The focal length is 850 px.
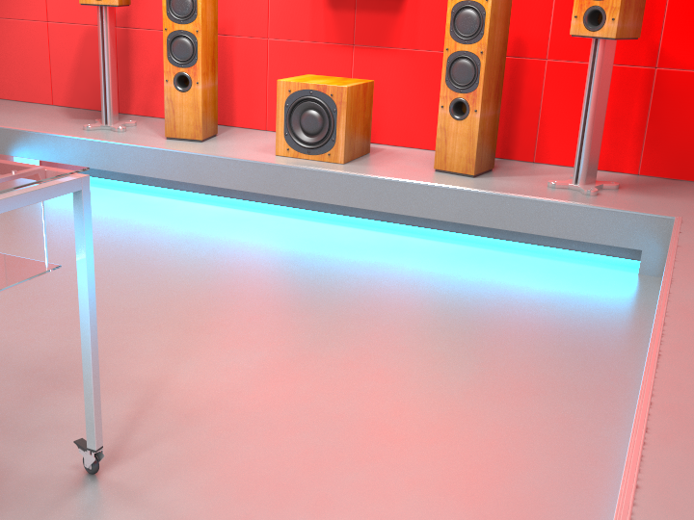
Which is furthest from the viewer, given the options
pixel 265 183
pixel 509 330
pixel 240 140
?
pixel 240 140

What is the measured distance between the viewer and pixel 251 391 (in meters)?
2.29

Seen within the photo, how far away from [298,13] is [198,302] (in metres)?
2.22

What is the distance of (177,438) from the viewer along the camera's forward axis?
204 centimetres

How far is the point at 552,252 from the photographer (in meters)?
3.69

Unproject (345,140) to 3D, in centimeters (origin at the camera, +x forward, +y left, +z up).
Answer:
(400, 1, 56)

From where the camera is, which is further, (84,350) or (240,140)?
(240,140)

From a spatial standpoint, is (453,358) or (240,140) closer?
(453,358)

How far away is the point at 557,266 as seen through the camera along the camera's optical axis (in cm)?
351

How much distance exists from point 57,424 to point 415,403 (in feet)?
3.01

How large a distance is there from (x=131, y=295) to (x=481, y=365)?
1.23 m

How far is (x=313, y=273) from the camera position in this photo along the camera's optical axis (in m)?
3.26

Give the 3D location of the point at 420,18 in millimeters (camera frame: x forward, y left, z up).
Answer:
(4323, -369, 1208)

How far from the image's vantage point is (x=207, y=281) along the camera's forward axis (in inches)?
123

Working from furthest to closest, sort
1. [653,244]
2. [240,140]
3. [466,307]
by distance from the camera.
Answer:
[240,140] → [653,244] → [466,307]

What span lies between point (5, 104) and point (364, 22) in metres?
2.38

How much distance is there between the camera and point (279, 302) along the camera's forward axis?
294cm

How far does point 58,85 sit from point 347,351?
352 centimetres

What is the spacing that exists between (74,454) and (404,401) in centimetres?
85

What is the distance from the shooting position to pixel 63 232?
11.8 feet

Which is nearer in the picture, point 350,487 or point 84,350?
point 84,350

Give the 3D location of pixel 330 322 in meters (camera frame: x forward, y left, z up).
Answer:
(2.80, 0.06, -0.20)

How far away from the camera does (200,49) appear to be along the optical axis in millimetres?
4244
